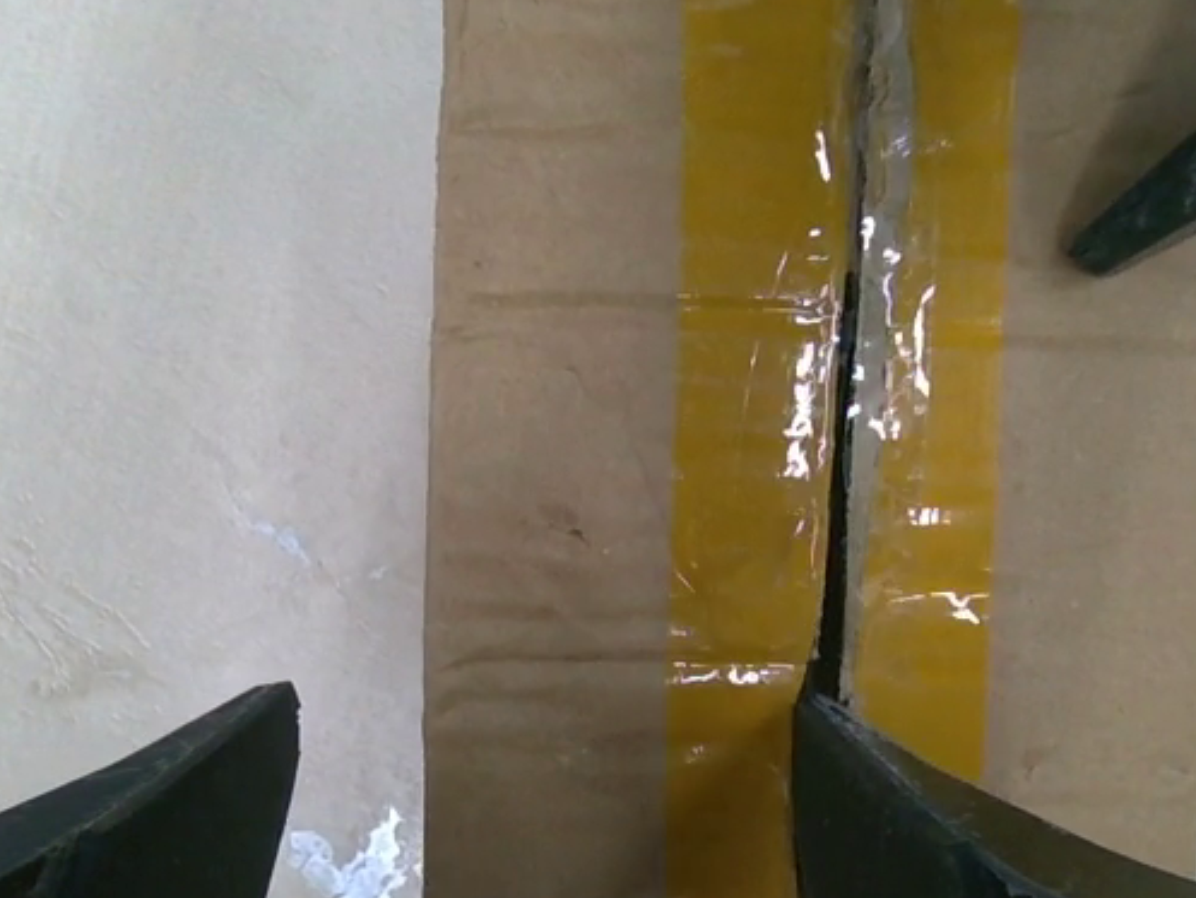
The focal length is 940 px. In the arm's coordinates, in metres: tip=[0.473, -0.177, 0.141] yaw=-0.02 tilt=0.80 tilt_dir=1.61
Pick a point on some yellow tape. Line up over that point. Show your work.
Yellow tape: at (764, 217)
Where the gripper would land: (538, 711)
Error right in the image ≈ 0.033 m
Error up in the image ≈ 0.072 m
Image right, in the arm's axes = (cos(yaw), sin(yaw)) = (cos(-0.02), sin(-0.02)) = (1.000, -0.020)
Image up, in the arm's axes = (-sin(yaw), cos(yaw)) = (0.020, 1.000)
Move = error right · image right + error up · image up = 0.033 · (1.000, -0.020) + 0.072 · (0.020, 1.000) = (0.034, 0.071) m
Target = tip + move = (0.473, -0.177) + (0.034, 0.071) = (0.507, -0.106) m
Distance to move = √(0.034² + 0.071²) = 0.079 m
Already lined up (within 0.02 m)? 0.079 ≥ 0.02, so no
